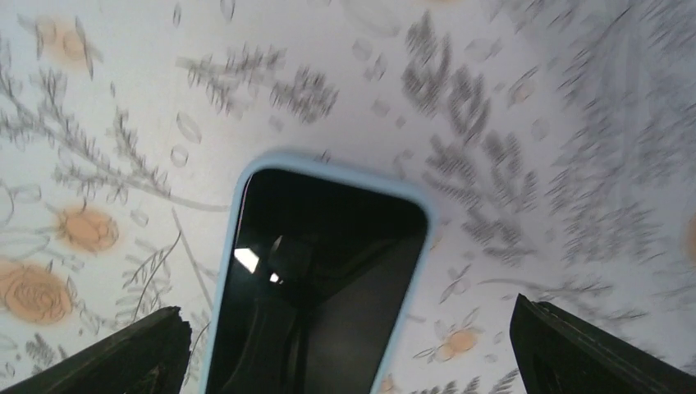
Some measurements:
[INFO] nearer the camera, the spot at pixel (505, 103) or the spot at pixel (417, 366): the spot at pixel (505, 103)
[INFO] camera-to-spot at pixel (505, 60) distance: 12.8cm
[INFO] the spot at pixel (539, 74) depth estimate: 13.0cm
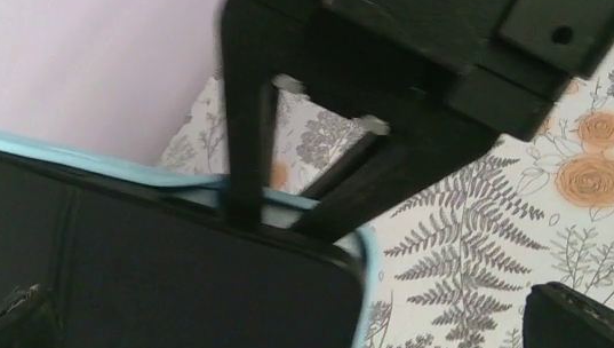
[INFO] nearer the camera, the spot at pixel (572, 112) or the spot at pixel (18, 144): the spot at pixel (18, 144)
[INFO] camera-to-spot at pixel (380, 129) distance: 11.4cm
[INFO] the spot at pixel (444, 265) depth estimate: 33.8cm
